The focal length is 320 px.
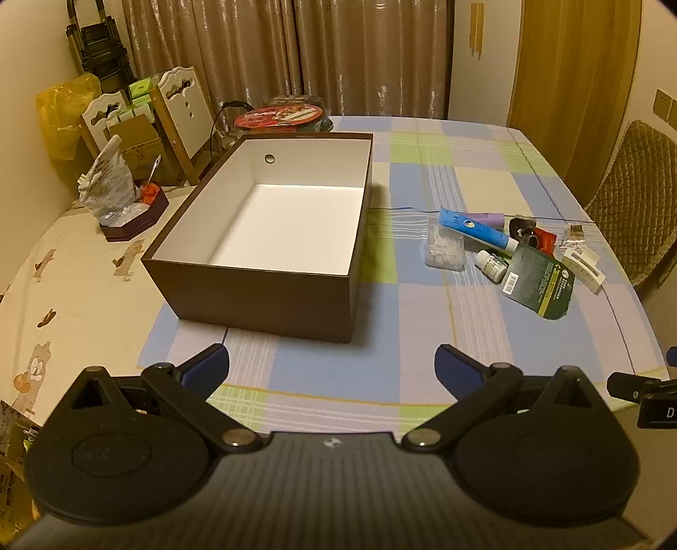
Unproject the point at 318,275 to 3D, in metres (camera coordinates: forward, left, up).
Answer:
(0.285, 0.012, -0.005)

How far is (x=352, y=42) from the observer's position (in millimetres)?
1357

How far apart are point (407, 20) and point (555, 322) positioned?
1594mm

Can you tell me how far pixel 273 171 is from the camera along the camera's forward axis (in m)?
0.591

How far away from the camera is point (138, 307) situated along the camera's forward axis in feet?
2.498

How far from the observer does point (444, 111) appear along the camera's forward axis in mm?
1537

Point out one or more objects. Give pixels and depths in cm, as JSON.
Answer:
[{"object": "open brown box", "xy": [271, 271], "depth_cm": 29.2}]

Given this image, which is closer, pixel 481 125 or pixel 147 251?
pixel 147 251

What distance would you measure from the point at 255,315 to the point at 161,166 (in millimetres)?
1111

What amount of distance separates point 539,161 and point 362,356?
70.8 centimetres

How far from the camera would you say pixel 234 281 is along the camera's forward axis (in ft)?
1.028

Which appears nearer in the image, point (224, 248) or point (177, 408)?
point (177, 408)

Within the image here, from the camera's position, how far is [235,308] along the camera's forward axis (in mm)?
350

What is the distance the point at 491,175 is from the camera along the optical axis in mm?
612

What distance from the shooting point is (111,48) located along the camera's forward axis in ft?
3.987

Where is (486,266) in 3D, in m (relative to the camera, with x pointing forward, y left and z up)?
(0.413, -0.220, 0.005)

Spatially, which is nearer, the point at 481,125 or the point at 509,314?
the point at 509,314

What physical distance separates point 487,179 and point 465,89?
92.5 cm
